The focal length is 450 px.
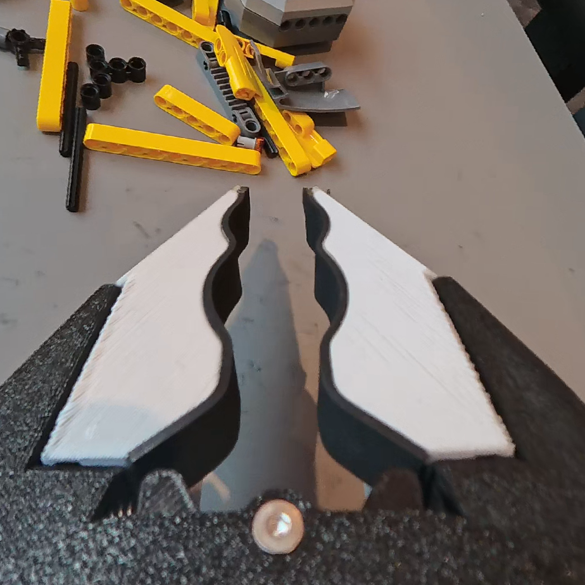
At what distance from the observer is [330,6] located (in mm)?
200

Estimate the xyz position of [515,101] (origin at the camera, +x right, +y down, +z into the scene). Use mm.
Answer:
(135, -119, 264)

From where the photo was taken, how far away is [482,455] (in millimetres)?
68

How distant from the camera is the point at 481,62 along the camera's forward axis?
0.268 metres

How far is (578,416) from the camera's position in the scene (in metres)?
0.073

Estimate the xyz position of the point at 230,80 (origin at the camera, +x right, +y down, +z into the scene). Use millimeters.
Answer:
(-28, -97, 190)

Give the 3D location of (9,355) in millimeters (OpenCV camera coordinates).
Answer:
(-90, 18, 143)

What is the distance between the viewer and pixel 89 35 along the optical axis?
0.624 ft

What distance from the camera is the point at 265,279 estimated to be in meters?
0.178

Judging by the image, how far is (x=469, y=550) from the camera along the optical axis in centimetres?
5.4

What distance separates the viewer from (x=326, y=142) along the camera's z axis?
0.660 feet

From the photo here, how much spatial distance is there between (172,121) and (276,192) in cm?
5.6

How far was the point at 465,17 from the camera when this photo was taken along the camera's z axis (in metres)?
0.281
